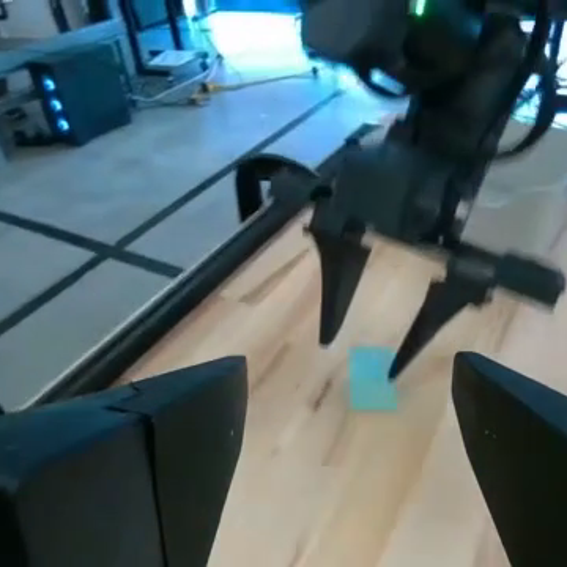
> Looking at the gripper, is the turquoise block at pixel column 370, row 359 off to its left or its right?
From what I can see, right.
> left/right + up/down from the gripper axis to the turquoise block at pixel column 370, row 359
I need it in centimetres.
Move 4.1 centimetres right and 12.5 centimetres down.
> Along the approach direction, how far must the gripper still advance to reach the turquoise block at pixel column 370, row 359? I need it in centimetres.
About 24.4 centimetres along the axis.
